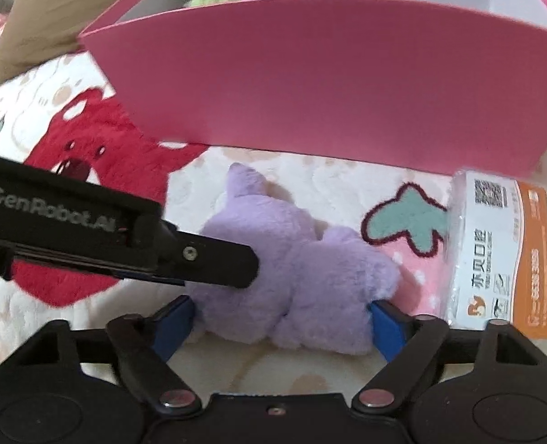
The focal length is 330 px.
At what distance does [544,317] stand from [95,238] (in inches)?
6.24

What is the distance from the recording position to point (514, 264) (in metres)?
0.116

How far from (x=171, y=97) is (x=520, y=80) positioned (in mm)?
197

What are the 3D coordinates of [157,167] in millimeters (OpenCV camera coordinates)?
(-84, -40, 233)

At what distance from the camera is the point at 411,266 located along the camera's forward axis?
0.516 ft

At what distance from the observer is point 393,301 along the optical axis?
0.150 meters

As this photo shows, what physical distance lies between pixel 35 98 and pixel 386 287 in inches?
20.20

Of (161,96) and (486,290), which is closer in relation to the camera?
(486,290)

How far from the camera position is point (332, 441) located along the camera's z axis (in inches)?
1.87

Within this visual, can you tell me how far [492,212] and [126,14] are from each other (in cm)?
26.3

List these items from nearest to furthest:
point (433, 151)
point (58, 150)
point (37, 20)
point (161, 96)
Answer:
point (433, 151) → point (161, 96) → point (58, 150) → point (37, 20)

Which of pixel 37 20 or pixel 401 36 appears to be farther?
pixel 37 20

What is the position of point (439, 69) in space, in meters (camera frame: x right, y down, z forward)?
(0.072, -0.067, 0.124)

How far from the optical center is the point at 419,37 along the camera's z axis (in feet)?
0.375

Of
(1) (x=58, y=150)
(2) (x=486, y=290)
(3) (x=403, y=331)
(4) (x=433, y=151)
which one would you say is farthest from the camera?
(1) (x=58, y=150)

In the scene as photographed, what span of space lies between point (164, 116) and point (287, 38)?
116 mm

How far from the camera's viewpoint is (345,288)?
0.130m

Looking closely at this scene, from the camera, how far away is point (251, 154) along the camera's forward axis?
0.725 feet

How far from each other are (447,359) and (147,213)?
0.086 m

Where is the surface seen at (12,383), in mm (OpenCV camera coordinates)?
(-56, 34, 49)

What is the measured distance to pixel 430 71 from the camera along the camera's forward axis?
127 mm

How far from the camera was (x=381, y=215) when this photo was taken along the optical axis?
17.7cm
